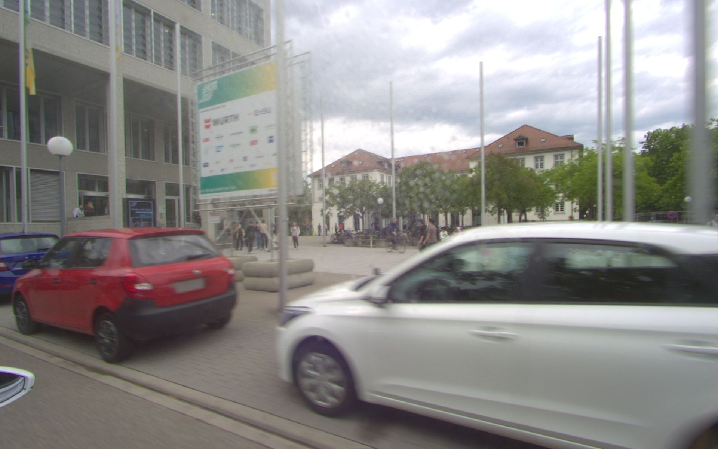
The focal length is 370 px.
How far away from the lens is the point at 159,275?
168 inches

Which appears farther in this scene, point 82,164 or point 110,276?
point 82,164

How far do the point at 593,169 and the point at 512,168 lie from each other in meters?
5.02

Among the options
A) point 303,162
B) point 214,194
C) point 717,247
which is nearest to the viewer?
point 717,247

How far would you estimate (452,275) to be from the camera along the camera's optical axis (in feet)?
11.9

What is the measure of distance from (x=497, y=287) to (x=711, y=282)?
72.6 inches

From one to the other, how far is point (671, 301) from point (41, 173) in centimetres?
2727

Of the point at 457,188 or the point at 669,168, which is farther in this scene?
the point at 669,168

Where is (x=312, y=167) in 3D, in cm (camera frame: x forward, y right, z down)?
(888, -114, -149)

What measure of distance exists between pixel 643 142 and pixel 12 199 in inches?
2787

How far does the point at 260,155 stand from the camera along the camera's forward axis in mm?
8844

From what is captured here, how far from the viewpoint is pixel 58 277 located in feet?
15.9

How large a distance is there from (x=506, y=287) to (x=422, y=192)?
2427cm

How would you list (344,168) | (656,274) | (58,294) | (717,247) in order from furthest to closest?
(344,168) > (58,294) > (656,274) > (717,247)

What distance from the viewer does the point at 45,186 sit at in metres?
20.8

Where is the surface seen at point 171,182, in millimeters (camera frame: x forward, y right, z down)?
(26976, -13851, -3487)

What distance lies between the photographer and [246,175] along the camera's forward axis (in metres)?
9.06

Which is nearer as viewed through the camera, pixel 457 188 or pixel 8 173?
pixel 8 173

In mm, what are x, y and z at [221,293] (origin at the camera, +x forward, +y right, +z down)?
(4952, -1867, 806)

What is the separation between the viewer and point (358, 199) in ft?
92.1

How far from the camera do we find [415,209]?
3199 cm

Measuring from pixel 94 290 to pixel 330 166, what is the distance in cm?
6997

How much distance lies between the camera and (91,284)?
4.37 metres
